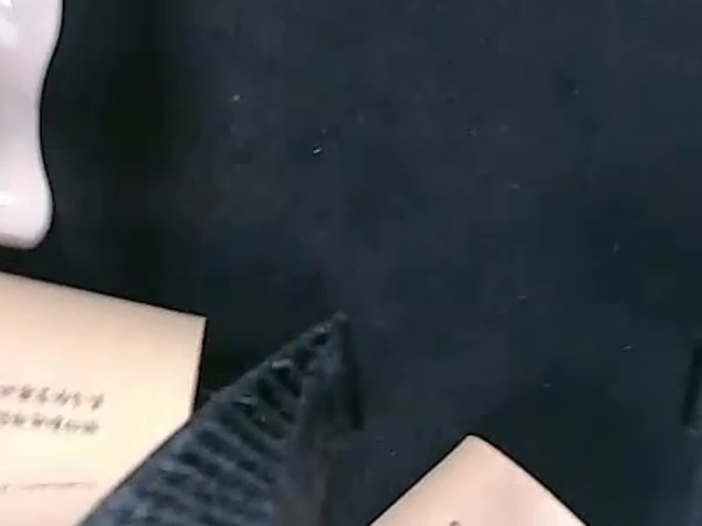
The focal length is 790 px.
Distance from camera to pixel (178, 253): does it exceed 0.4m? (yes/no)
no
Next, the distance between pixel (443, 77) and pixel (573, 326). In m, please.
0.081m
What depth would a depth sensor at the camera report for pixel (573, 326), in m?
0.221m
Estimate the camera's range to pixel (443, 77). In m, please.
0.227m
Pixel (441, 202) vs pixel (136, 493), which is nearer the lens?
pixel (136, 493)
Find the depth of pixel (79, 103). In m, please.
0.231m
